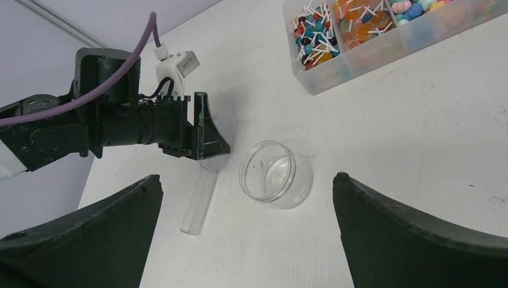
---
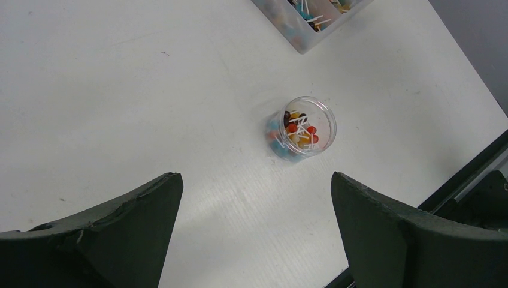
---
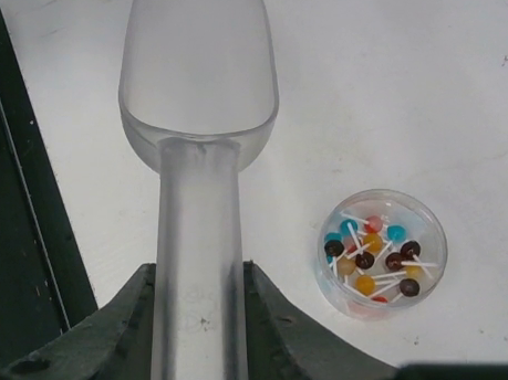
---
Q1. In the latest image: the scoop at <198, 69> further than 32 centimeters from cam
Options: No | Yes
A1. No

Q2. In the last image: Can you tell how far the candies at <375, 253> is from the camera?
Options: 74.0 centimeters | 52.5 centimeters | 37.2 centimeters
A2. 37.2 centimeters

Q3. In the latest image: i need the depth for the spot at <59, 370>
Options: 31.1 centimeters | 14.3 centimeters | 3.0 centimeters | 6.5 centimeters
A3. 6.5 centimeters

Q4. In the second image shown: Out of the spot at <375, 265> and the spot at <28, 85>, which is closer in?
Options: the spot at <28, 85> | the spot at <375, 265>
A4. the spot at <375, 265>

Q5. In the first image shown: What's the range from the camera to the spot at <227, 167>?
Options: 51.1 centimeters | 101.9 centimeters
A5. 51.1 centimeters

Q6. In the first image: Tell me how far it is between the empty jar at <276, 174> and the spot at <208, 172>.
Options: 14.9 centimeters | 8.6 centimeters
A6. 14.9 centimeters

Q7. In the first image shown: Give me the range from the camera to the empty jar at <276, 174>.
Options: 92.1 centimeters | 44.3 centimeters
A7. 44.3 centimeters

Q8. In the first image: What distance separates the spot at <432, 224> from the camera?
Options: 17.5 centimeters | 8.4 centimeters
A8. 8.4 centimeters

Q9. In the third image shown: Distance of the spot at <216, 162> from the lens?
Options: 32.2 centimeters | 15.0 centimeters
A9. 15.0 centimeters

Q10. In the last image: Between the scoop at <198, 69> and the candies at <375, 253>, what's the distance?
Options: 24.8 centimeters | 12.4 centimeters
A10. 24.8 centimeters

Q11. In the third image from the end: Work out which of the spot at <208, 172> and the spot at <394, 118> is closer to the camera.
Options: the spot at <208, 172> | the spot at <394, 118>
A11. the spot at <394, 118>

